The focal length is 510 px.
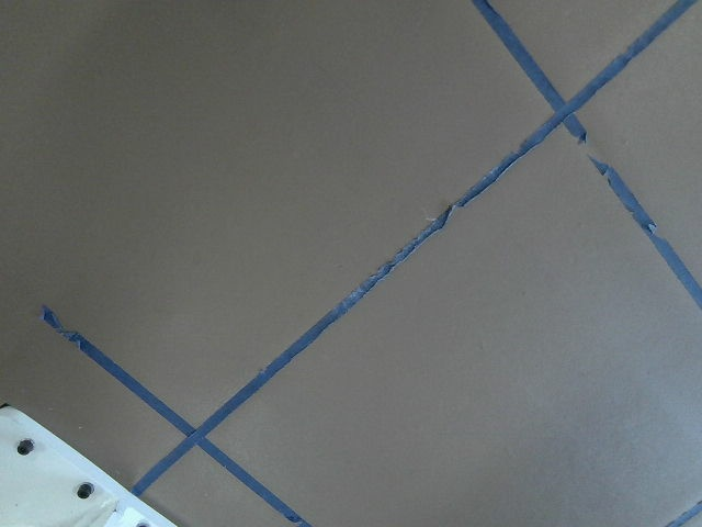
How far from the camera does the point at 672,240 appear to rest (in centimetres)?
41.5

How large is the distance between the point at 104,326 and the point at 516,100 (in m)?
0.359

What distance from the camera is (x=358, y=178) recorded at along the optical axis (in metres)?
0.384

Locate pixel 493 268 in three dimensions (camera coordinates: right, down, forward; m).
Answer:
(0.114, 0.002, 0.411)

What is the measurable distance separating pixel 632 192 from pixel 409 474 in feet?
0.994

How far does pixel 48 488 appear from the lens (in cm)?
41.9

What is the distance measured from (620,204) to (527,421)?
20.0 centimetres

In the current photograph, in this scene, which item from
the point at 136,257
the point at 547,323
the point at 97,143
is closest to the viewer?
the point at 97,143

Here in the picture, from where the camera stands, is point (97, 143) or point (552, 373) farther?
point (552, 373)

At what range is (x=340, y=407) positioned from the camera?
0.435 meters

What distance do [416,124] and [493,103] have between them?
2.31 inches

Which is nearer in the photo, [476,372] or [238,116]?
[238,116]

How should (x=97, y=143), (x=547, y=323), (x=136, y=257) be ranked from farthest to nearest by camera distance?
(x=547, y=323)
(x=136, y=257)
(x=97, y=143)

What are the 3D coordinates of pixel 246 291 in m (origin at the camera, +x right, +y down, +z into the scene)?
(-0.083, 0.020, 0.402)

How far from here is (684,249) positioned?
41.8 cm

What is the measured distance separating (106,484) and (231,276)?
8.36 inches

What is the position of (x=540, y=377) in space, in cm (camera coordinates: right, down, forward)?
(16.3, 9.5, 44.0)

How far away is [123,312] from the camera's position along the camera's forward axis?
40.0cm

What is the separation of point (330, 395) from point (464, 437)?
0.414 ft

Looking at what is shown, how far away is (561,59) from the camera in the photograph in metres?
0.371

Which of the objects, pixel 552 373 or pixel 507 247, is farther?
pixel 552 373

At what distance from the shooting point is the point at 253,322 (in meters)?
0.409

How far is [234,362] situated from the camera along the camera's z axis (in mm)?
417
